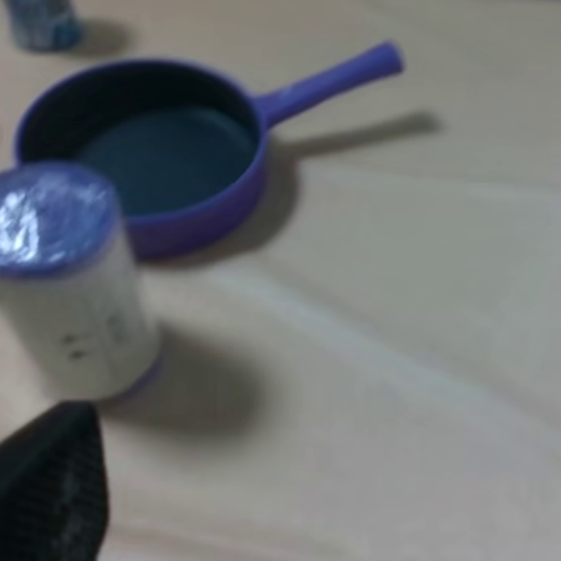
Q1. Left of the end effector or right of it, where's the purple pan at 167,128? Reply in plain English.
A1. In the photo, the purple pan at 167,128 is found to the left of the gripper.

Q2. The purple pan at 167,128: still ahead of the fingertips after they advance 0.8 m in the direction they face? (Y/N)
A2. N

